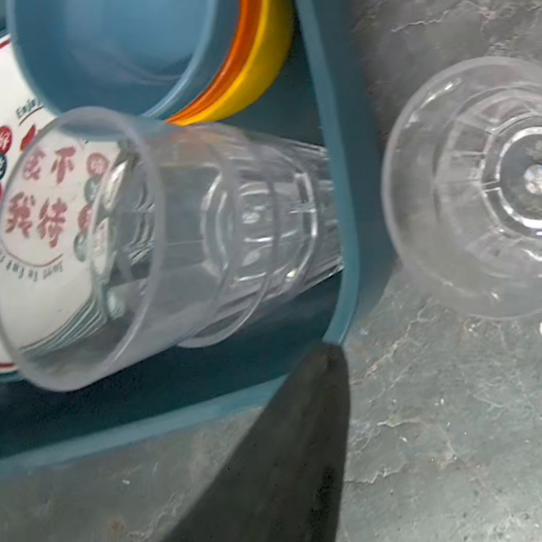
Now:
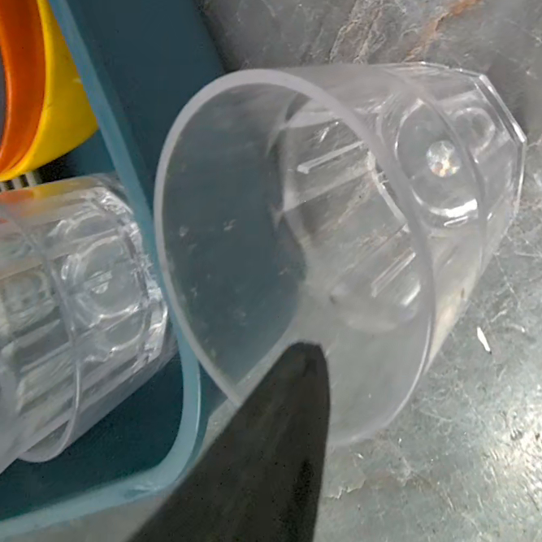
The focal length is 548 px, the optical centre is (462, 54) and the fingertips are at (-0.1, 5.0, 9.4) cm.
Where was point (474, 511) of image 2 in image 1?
[508, 494]
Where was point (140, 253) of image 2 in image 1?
[310, 199]
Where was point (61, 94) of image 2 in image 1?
[255, 67]
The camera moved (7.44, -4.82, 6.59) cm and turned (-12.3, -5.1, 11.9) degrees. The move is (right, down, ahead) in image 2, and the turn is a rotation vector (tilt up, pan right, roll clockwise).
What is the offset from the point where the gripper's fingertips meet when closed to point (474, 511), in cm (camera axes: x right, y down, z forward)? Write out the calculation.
In image 1: (508, 494)
Lens distortion: small
Without the rotation = (508, 494) rotated by (12.3, 5.1, -11.9) degrees = (617, 312)
Disparity in y = 312 − 511 = -199 px
Pixels from centre = 312 − 54 = 258 px
Depth = (focal length × move down − pixels from centre × move ahead) / disparity = (548 × (-4.82) − 258 × 6.59) / (-199) = (-2641.36 − 1700.22) / (-199) = -4341.58 / (-199) = 21.8 cm
Right of the camera ≈ 0.5 cm
Down from the camera ≈ 17.1 cm
From the fingertips = (right, down, depth) − fingertips = (0.5, 17.1, 21.8) − (-0.1, 5.0, 9.4) = (0.6, 12.1, 12.4) cm
Would closing now pinch that exact spot? no
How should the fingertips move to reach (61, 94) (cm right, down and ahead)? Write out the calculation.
In image 1: (255, 67)
Lens distortion: small
Without the rotation = (255, 67) rotated by (12.3, 5.1, -11.9) degrees = (302, -13)
Disparity in x = 302 − 61 = 241 px
Pixels from centre = 302 − 462 = -160 px
Depth = (focal length × move right − pixels from centre × move ahead) / disparity = (548 × 7.44 − (-160) × 6.59) / 241 = (4077.12 − (-1054.4)) / 241 = 5131.52 / 241 = 21.3 cm
Right of the camera = (x − centre x) × depth / focal length = (61 − 462) × 21.3 / 548 = -15.6 cm
Down from the camera = (y − centre y) × depth / focal length = (94 − 54) × 21.3 / 548 = 1.6 cm
From the fingertips = (right, down, depth) − fingertips = (-15.6, 1.6, 21.3) − (-0.1, 5.0, 9.4) = (-15.5, -3.4, 11.9) cm
Would closing now pinch that exact spot? no
